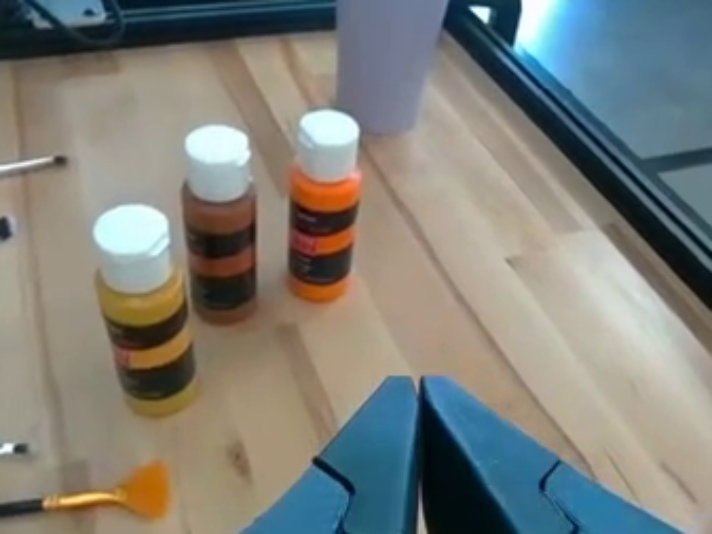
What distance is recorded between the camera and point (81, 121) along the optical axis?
0.461m

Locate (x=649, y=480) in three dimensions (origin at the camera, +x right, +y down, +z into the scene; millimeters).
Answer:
(134, 97, 305)

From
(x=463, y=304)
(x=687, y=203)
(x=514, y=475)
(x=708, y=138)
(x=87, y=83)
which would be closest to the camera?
(x=514, y=475)

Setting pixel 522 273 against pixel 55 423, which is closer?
pixel 55 423

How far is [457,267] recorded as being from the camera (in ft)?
1.293

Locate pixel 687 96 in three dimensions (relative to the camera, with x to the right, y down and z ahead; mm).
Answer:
(1120, -576, 2304)

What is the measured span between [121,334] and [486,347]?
0.594 ft

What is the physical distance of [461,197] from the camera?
0.441 meters

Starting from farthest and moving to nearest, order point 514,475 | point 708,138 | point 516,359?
1. point 708,138
2. point 516,359
3. point 514,475

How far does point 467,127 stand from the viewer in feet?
1.635

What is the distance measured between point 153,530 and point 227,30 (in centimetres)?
41.1

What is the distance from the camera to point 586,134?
484 millimetres

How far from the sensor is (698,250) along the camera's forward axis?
40.0 centimetres

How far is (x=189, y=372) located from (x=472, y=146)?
27.1 cm

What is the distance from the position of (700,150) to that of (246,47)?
1897 millimetres

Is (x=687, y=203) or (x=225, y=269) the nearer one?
(x=225, y=269)

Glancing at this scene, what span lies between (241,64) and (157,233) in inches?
12.49

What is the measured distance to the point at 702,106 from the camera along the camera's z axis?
2256mm

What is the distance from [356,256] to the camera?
392 millimetres

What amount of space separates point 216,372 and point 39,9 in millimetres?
337

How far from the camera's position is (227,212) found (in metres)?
0.299

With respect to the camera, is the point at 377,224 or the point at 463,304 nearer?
the point at 463,304

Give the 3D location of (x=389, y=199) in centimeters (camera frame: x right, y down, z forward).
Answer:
(2.2, -4.2, 43.3)
